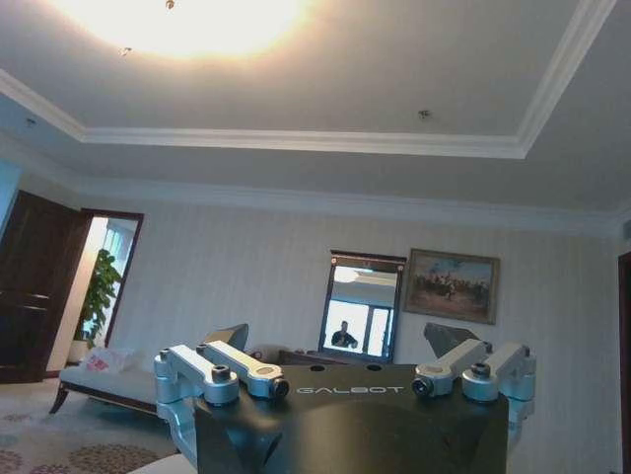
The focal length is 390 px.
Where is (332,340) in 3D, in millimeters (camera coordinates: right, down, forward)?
(155, 937, 3689)

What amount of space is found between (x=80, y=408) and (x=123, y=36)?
10.874 ft

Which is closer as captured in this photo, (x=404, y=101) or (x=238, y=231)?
(x=404, y=101)

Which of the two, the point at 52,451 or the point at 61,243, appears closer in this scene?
the point at 52,451

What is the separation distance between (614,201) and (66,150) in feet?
17.423

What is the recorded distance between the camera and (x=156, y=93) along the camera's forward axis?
2.978 meters

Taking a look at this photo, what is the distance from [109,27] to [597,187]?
358.8 centimetres

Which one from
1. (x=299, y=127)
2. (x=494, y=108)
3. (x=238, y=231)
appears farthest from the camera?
(x=238, y=231)

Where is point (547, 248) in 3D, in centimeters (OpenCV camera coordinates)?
(210.1, 6.4, 350.6)

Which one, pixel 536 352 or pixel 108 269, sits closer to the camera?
pixel 536 352

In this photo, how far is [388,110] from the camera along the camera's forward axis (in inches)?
106.70

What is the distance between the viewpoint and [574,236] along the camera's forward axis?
3.484 meters

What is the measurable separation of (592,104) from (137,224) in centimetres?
444.8

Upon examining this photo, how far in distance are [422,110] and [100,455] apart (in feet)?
10.701

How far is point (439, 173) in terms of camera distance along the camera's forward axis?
128.18 inches

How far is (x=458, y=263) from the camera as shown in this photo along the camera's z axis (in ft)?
11.960

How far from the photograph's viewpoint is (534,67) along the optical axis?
211.6 centimetres

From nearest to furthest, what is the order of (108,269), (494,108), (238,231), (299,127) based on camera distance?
(494,108) → (299,127) → (238,231) → (108,269)

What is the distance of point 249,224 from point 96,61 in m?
2.058

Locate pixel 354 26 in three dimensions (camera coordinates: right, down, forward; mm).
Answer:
(201, -1133, 2038)

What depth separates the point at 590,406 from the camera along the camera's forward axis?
3.116 m

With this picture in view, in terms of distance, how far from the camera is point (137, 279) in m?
4.405

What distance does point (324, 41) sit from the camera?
218.1 cm
